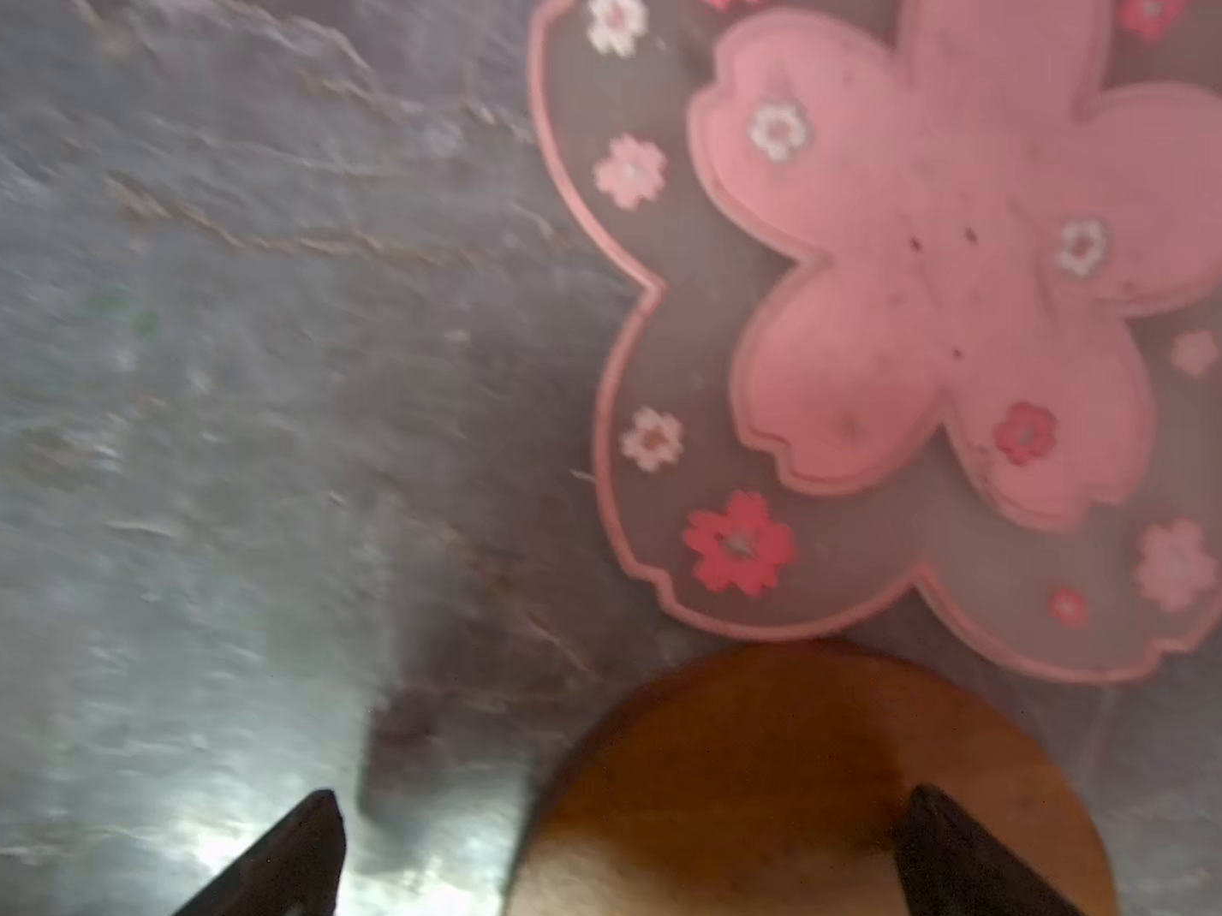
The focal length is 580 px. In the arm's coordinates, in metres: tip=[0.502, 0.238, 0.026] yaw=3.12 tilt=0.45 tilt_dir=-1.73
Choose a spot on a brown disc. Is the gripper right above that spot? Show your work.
Brown disc: at (705, 896)
Where the gripper would land: (614, 831)
Gap right in the image ≈ 0.014 m
Gap up in the image ≈ -0.009 m
Image right, in the arm's axes = (cos(yaw), sin(yaw)) = (cos(3.12), sin(3.12)) = (-1.000, 0.022)
Image up, in the arm's axes = (-sin(yaw), cos(yaw)) = (-0.022, -1.000)
Move = gap right × image right + gap up × image up = 0.014 × (-1.000, 0.022) + (-0.009) × (-0.022, -1.000) = (-0.014, 0.009) m
Goal = tip + move = (0.502, 0.238) + (-0.014, 0.009) = (0.488, 0.247) m
Distance to move = √((-0.014)² + 0.009²) = 0.017 m
Lined up (within 0.02 m)? 0.017 < 0.02, so yes
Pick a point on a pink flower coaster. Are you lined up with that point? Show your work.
Pink flower coaster: at (985, 233)
Where the gripper would land: (614, 831)
Gap right in the image ≈ 0.065 m
Gap up in the image ≈ 0.095 m
Image right, in the arm's axes = (cos(yaw), sin(yaw)) = (cos(3.12), sin(3.12)) = (-1.000, 0.022)
Image up, in the arm's axes = (-sin(yaw), cos(yaw)) = (-0.022, -1.000)
Move = gap right × image right + gap up × image up = 0.065 × (-1.000, 0.022) + 0.095 × (-0.022, -1.000) = (-0.067, -0.094) m
Goal = tip + move = (0.502, 0.238) + (-0.067, -0.094) = (0.435, 0.144) m
Distance to move = √((-0.067)² + (-0.094)²) = 0.115 m
Lined up (within 0.02 m)? 0.115 ≥ 0.02, so no
